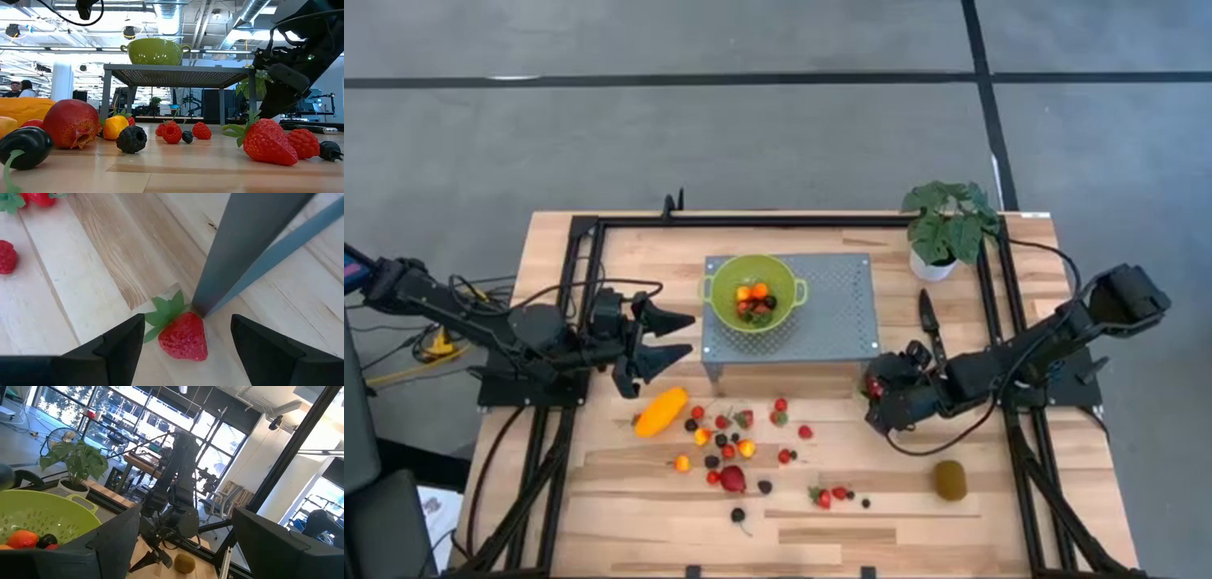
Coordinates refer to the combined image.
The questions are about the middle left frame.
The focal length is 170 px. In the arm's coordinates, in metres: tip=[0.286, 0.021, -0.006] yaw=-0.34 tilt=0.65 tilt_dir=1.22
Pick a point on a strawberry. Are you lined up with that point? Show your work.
Strawberry: pixel (183, 338)
Going straight down, the gripper lands at: (188, 320)
Gap right in the image ≈ -0.004 m
Gap up in the image ≈ -0.011 m
Image right, in the arm's axes = (cos(yaw), sin(yaw)) = (cos(-0.34), sin(-0.34)) = (0.943, -0.333)
Image up, in the arm's axes = (-sin(yaw), cos(yaw)) = (0.333, 0.943)
Move = gap right × image right + gap up × image up = -0.004 × (0.943, -0.333) + (-0.011) × (0.333, 0.943) = (-0.007, -0.009) m
Target = tip + move = (0.286, 0.021) + (-0.007, -0.009) = (0.279, 0.012) m
Distance to move = √((-0.007)² + (-0.009)²) = 0.011 m
Lined up (within 0.02 m)? 0.011 < 0.02, so yes
